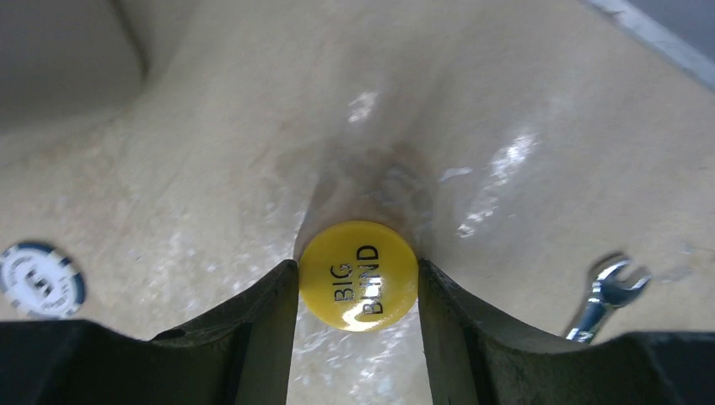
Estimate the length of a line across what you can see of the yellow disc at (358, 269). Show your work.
Actual size ≈ 4.4 cm
Opposite edges: (358, 221), (358, 331)
Size in the image = 331 − 221 = 110 px
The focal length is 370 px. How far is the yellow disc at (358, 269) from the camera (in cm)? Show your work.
Depth = focal length × actual size / size in the image = 370 × 4.4 / 110 = 14.8 cm
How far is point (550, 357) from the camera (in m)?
0.044
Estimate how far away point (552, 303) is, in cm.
15.2
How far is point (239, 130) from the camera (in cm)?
13.9
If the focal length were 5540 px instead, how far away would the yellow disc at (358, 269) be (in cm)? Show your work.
Depth = focal length × actual size / size in the image = 5540 × 4.4 / 110 = 221.6 cm
